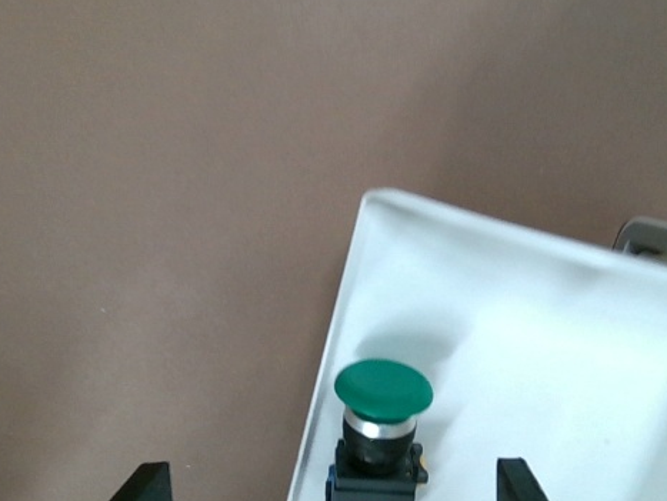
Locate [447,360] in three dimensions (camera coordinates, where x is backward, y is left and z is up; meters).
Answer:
(-0.234, -0.049, -0.047)

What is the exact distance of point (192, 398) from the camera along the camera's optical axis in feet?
1.075

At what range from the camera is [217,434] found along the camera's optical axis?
13.09 inches

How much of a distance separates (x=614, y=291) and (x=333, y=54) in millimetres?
176

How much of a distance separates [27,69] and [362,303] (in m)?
0.210

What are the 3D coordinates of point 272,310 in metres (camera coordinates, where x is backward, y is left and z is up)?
(-0.315, 0.034, -0.034)

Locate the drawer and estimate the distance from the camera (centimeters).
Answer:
(567, 338), 22.6 centimeters

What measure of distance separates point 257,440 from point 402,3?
25.7 centimetres

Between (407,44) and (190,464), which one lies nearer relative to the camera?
(407,44)

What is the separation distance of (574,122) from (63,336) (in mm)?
305

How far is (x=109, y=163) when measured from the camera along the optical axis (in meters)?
0.300

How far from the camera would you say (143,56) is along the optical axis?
28.8 cm

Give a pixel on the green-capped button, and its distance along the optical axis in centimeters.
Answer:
(382, 456), 19.7 centimeters

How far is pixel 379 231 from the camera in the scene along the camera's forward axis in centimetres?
22.1

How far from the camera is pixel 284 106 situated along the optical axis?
290mm

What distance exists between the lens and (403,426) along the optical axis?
196mm

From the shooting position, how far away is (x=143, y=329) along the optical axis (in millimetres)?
320

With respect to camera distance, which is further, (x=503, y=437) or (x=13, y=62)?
(x=13, y=62)

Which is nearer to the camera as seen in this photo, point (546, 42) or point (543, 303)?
point (543, 303)
